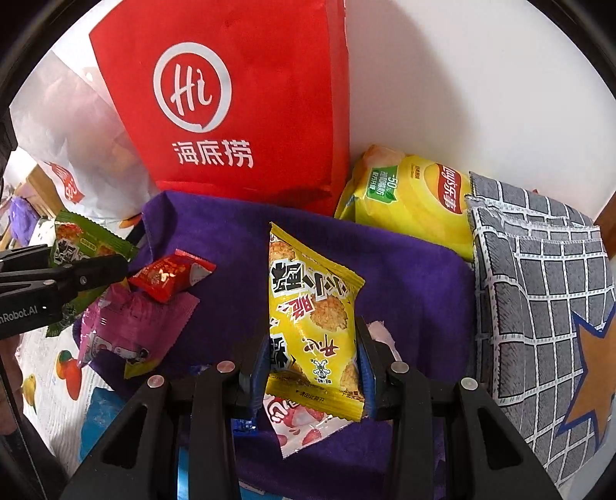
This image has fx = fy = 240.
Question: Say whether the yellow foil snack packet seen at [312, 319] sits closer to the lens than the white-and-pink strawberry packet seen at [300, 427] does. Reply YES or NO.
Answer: YES

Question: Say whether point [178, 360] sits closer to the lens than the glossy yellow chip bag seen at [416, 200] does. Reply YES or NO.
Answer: YES

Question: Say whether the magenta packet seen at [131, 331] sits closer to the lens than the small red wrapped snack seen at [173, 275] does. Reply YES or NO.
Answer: YES

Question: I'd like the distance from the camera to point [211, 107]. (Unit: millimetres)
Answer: Point [211, 107] sits about 139 mm away.

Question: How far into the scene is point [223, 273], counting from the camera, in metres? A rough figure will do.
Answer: Depth: 0.21 m.

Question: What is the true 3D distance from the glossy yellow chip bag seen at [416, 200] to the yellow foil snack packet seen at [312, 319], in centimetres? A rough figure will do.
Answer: Around 16 cm, point to point.

